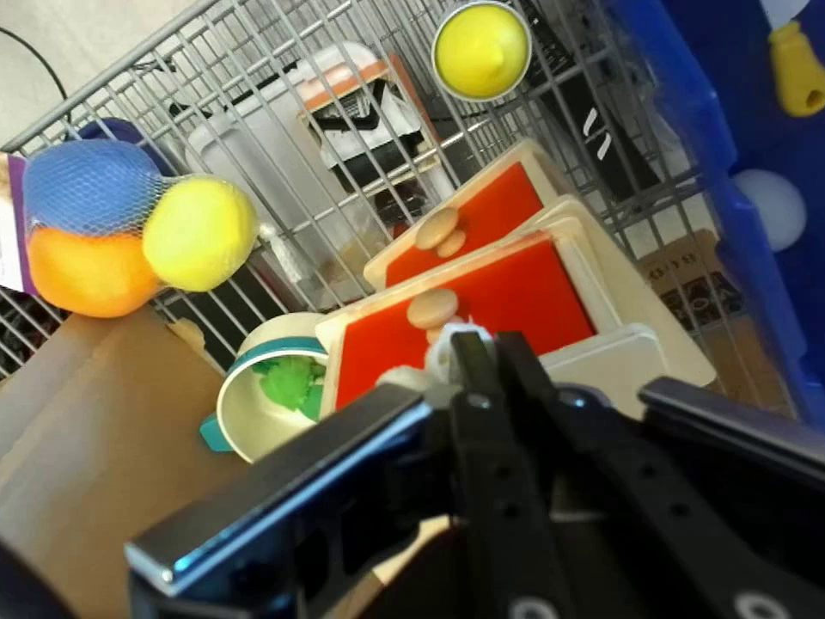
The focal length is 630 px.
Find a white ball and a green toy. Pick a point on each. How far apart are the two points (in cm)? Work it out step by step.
White ball: pixel (764, 186), depth: about 37.1 cm
Green toy: pixel (290, 381), depth: about 47.1 cm
Gap across the image: about 31.9 cm
Depth gap = 47.1 - 37.1 = 10.0 cm
Total distance = sqrt(gap across the image^2 + depth gap^2) = sqrt(31.9^2 + 10.0^2) = 33.4 cm
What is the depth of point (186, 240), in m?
0.390
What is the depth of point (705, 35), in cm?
35.2
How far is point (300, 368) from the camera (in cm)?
47.0
